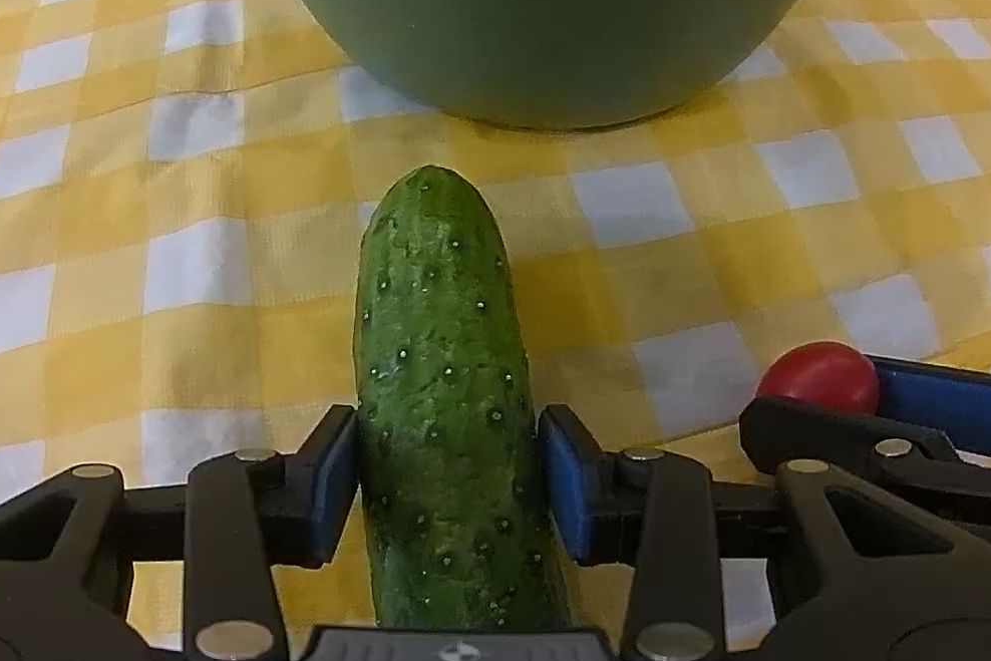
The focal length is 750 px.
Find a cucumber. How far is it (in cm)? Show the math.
Pixel: (445, 379)
Edge pixels: (357, 422), (531, 391)
Apparent size = √((531 - 357)² + (422 - 391)²) = 177 px
True size ≈ 3.3 cm
Distance from the camera = focal length · true size / apparent size = 750 · 3.3 / 177 = 14.0 cm
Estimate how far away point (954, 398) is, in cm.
13.9
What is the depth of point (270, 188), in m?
0.215
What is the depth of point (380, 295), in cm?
15.0
